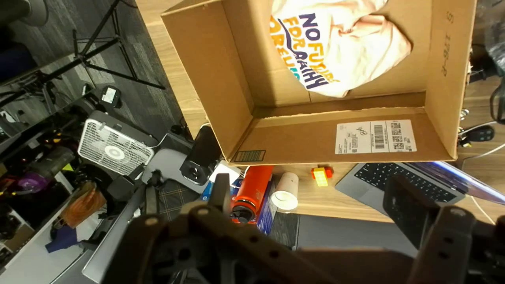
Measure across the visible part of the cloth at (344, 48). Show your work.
True span ≈ 30.0 cm
Edges: (276, 48), (411, 48)
Apparent span = 411 − 276 = 135 px
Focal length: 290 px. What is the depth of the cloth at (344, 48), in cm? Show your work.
Distance = focal length × true span ÷ apparent span = 290 × 30.0 ÷ 135 = 64.4 cm
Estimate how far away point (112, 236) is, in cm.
151.6
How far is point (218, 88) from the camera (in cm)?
66.4
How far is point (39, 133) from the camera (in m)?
2.060
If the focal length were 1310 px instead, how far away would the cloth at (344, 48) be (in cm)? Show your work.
Distance = focal length × true span ÷ apparent span = 1310 × 30.0 ÷ 135 = 291.1 cm
